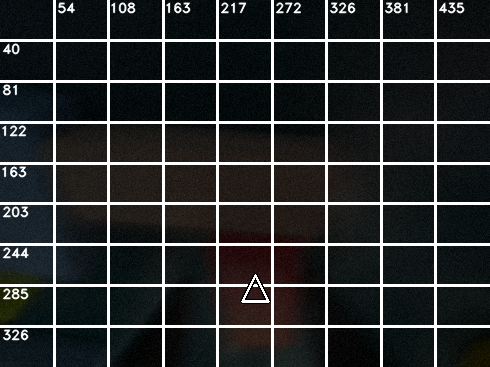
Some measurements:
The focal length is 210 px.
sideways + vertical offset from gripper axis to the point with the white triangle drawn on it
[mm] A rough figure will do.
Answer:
1 mm left and 22 mm up
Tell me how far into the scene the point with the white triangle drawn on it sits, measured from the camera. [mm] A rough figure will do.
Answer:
About 74 mm
